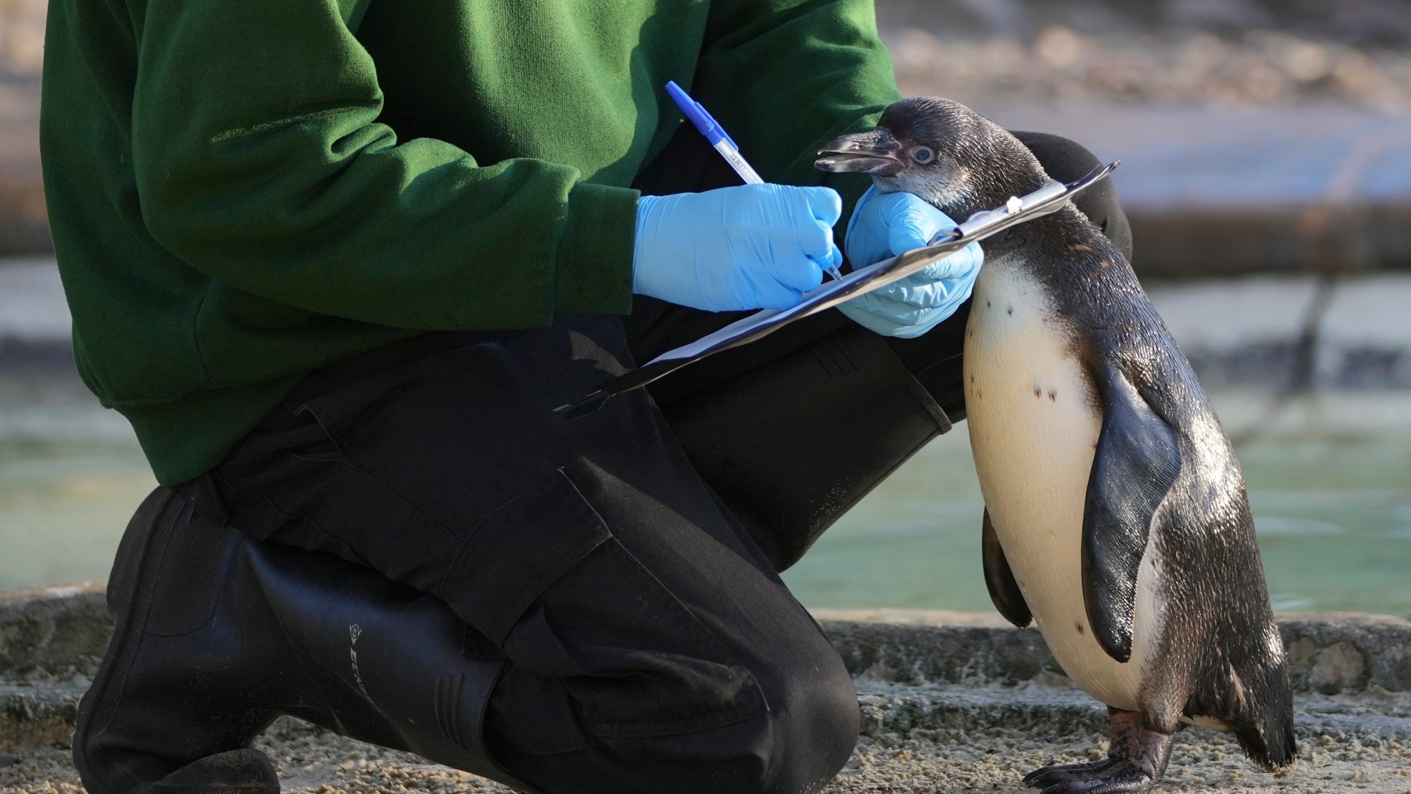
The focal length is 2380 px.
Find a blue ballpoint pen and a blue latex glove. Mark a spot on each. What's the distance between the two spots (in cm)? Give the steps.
Blue ballpoint pen: pixel (720, 141), depth ≈ 136.2 cm
Blue latex glove: pixel (736, 246), depth ≈ 127.0 cm
Gap across the image ≈ 6.6 cm
Depth gap = 136.2 - 127.0 = 9.2 cm
Total distance = sqrt(gap across the image^2 + depth gap^2) = sqrt(6.6^2 + 9.2^2) = 11.3 cm
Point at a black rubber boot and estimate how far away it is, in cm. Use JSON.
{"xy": [268, 663], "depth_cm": 133.9}
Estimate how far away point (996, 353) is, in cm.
142.5
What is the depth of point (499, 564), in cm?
125.3
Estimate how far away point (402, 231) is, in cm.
122.8
